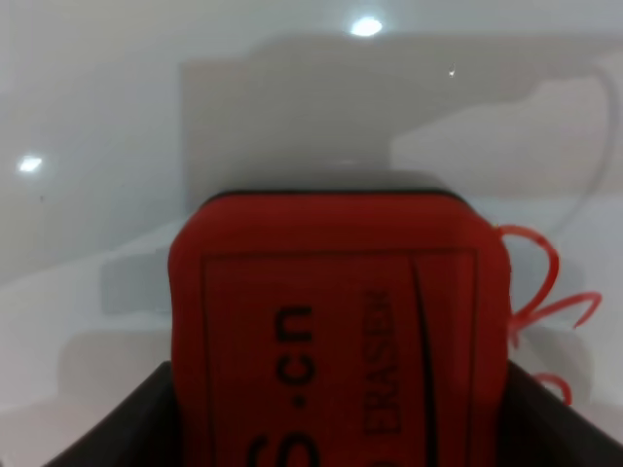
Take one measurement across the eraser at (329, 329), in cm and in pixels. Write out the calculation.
True size ≈ 5.1 cm
Edges: (172, 329), (508, 329)
Size in pixels = 508 - 172 = 336 px
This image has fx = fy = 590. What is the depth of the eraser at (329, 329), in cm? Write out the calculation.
Distance = focal length * true size / size in pixels = 590 * 5.1 / 336 = 9.0 cm
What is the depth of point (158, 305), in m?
0.111
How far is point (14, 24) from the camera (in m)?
0.099
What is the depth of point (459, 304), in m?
0.090
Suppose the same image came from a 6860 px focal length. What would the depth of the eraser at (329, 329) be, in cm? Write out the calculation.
Distance = focal length * true size / size in pixels = 6860 * 5.1 / 336 = 104.1 cm
